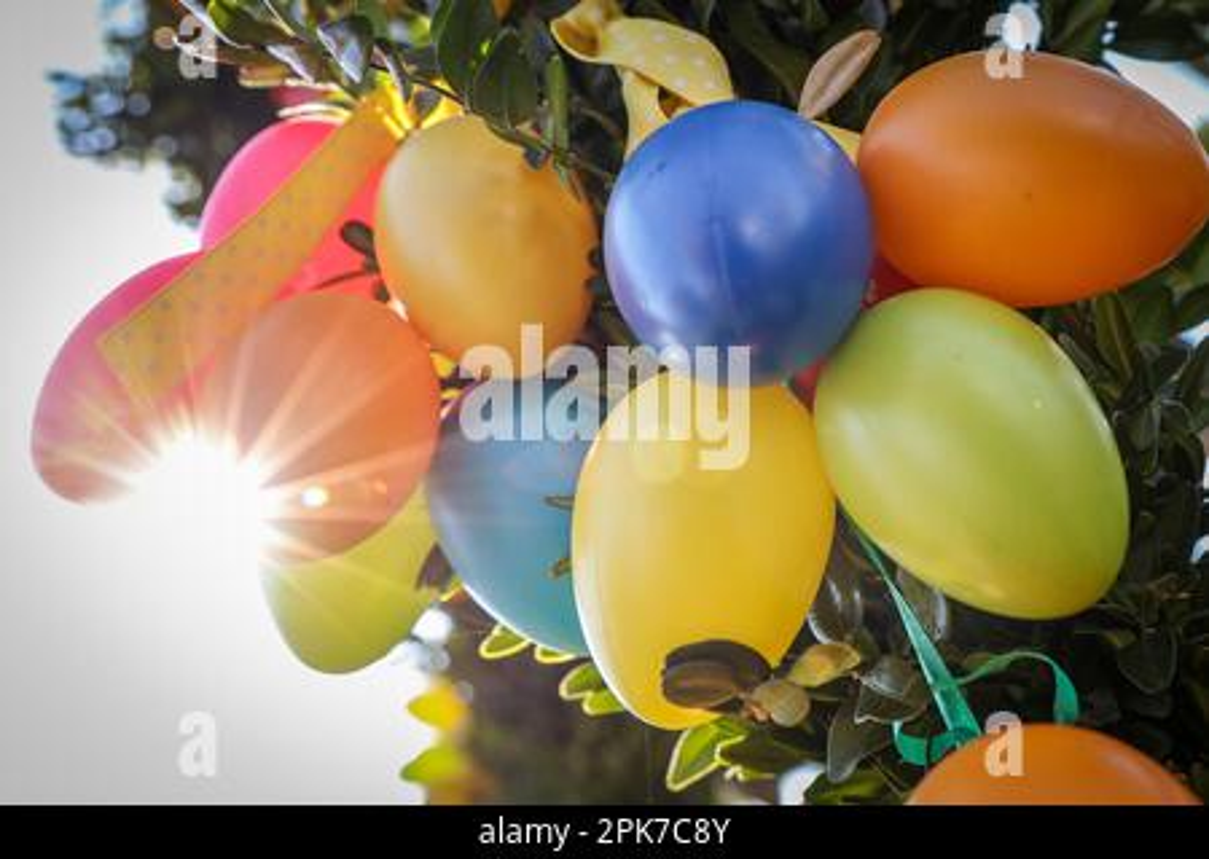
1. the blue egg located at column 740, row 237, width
0.045 m
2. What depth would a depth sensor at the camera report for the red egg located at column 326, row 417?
0.424 m
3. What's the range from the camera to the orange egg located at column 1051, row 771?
0.375 m
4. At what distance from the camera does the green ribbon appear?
0.401 m
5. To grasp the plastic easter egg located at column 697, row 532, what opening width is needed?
0.043 m
